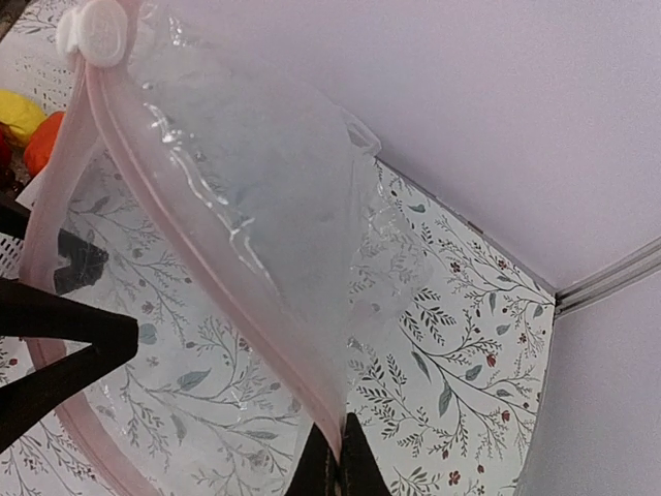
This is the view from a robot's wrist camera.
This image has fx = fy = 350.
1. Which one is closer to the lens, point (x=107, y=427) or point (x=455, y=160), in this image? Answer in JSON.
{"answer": "point (x=107, y=427)"}
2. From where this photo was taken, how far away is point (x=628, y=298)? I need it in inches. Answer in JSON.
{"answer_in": 15.2}
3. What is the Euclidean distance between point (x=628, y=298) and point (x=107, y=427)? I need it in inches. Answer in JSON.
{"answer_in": 25.5}
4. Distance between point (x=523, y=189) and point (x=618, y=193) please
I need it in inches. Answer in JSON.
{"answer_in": 5.3}
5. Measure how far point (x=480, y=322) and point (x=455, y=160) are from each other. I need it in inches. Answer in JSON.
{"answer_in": 8.3}
